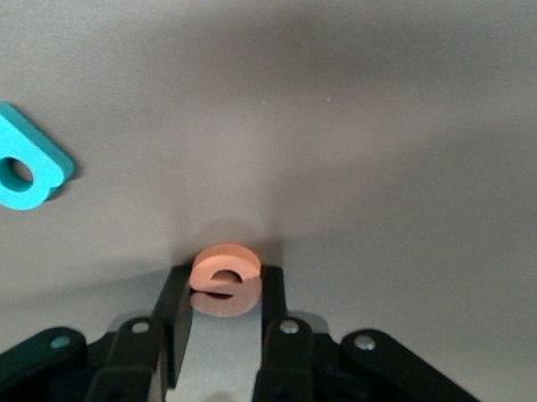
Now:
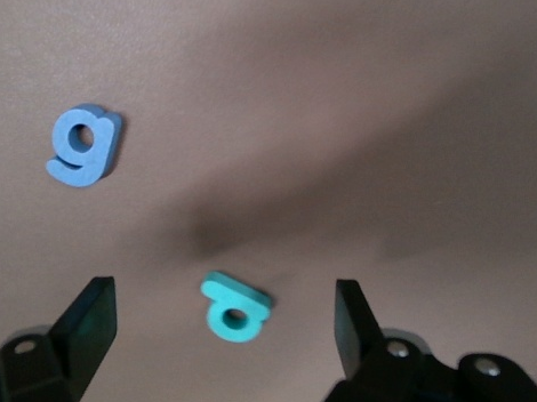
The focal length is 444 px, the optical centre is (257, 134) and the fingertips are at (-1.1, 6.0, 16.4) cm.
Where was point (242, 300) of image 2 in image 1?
[31, 152]
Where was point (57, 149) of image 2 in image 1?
out of view
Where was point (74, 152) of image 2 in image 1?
out of view
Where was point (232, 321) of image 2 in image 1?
[10, 176]
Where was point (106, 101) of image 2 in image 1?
out of view
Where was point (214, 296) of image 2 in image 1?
out of view
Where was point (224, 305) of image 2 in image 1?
[3, 150]
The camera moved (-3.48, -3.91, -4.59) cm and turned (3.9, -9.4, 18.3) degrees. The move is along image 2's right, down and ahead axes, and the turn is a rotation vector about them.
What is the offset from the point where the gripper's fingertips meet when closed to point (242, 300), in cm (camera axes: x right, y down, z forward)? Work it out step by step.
In image 1: (31, 152)
Lens distortion: small
With the camera's turn undone = (31, 152) rotated by (-3.9, 9.4, -18.3) degrees = (134, 235)
Parallax in x = 134 - 242 = -108 px
Pixels from centre = 134 - 257 = -123 px
Depth = (focal length * move right - pixels from centre * move ahead) / parallax = (444 * (-3.48) - (-123) * (-4.59)) / (-108) = (-1545.12 - 564.57) / (-108) = -2109.69 / (-108) = 19.5 cm
Right of the camera = (x - centre x) * depth / focal length = (242 - 257) * 19.5 / 444 = -0.7 cm
Down from the camera = (y - centre y) * depth / focal length = (300 - 134) * 19.5 / 444 = 7.3 cm
From the fingertips = (right, down, depth) - fingertips = (-0.7, 7.3, 19.5) - (-1.1, 6.0, 16.4) = (0.4, 1.3, 3.1) cm
Between the fingers? no
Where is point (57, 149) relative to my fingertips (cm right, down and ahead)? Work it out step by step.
In image 1: out of view, so can't triangulate
Depth by eye ≈ 17.7 cm
Right of the camera = (x - centre x) * depth / focal length = (57 - 257) * 17.7 / 444 = -8.0 cm
Down from the camera = (y - centre y) * depth / focal length = (149 - 134) * 17.7 / 444 = 0.6 cm
From the fingertips = (right, down, depth) - fingertips = (-8.0, 0.6, 17.7) - (-1.1, 6.0, 16.4) = (-6.9, -5.4, 1.3) cm
Between the fingers? no
